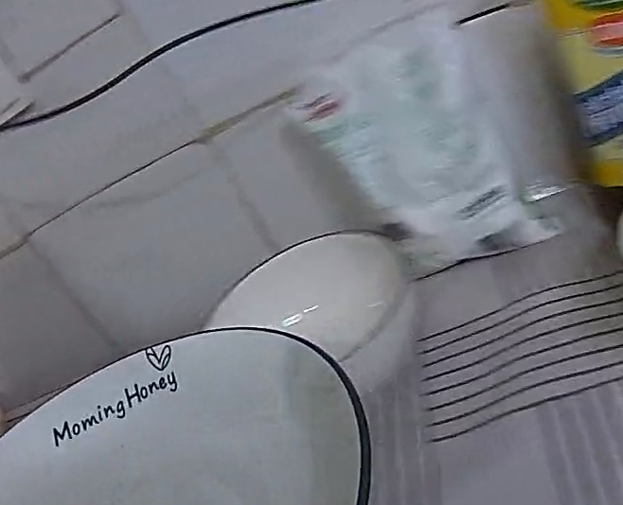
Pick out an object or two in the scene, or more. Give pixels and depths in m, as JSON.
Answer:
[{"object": "white pouch", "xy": [419, 159], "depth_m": 0.385}]

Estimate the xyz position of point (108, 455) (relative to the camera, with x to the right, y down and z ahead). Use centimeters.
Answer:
(-7.0, 6.8, 22.9)

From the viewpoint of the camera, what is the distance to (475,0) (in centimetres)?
38.7

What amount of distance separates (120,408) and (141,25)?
0.249 metres

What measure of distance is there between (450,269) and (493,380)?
0.330 ft

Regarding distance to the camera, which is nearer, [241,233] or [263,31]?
[263,31]

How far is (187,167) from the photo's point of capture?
17.72 inches

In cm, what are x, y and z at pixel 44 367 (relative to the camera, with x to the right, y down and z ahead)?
(-21.7, 8.7, 54.1)

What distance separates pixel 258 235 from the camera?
1.571ft

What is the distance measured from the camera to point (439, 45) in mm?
369

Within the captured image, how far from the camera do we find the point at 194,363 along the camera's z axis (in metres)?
0.232

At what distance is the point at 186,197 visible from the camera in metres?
0.462

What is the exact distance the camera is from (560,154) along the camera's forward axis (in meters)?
0.439

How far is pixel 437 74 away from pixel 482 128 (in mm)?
39

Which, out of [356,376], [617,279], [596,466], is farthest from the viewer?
[617,279]

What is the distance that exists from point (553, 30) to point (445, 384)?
0.193 metres

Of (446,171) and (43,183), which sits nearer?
(446,171)

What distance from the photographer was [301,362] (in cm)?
20.3
